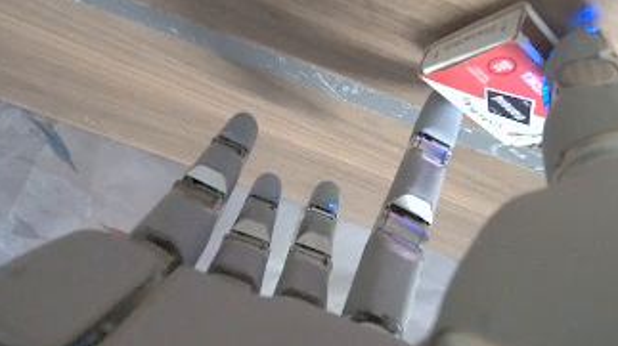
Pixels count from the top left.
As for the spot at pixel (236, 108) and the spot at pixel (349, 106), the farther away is the spot at pixel (236, 108).
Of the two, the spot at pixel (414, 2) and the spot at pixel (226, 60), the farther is the spot at pixel (226, 60).
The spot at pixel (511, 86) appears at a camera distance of 130 mm.
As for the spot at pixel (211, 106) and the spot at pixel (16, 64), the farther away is the spot at pixel (16, 64).
